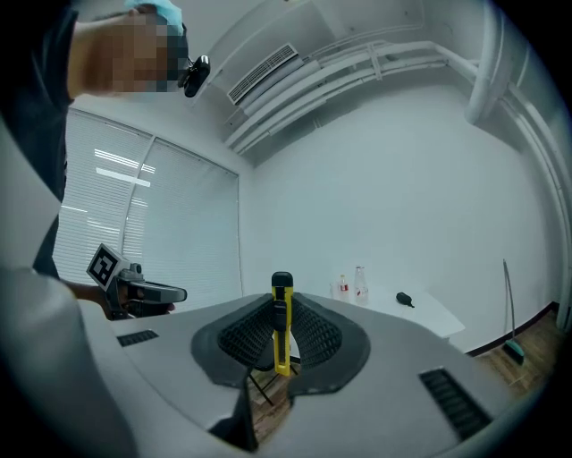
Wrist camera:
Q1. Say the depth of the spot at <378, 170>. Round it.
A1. 103 centimetres from the camera.

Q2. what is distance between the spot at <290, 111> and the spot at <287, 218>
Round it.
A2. They're about 129 centimetres apart.

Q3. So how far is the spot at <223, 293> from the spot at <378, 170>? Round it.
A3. That's roughly 189 centimetres.

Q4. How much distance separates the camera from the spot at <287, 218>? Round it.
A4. 152 centimetres from the camera.

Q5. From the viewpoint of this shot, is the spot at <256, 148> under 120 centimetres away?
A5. No

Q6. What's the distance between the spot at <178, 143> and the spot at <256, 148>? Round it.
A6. About 129 centimetres, straight-line.

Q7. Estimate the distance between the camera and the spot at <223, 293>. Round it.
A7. 121 centimetres, roughly.

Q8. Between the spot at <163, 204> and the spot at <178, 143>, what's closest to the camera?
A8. The nearer one is the spot at <163, 204>.

